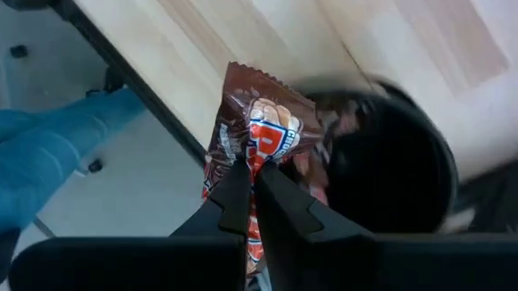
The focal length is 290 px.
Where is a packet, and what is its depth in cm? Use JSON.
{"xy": [266, 129], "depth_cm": 10.1}
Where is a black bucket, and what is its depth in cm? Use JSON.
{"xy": [391, 167], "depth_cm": 23.0}
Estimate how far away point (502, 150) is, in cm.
26.8
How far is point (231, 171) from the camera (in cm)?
9.4
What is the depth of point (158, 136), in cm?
131.5
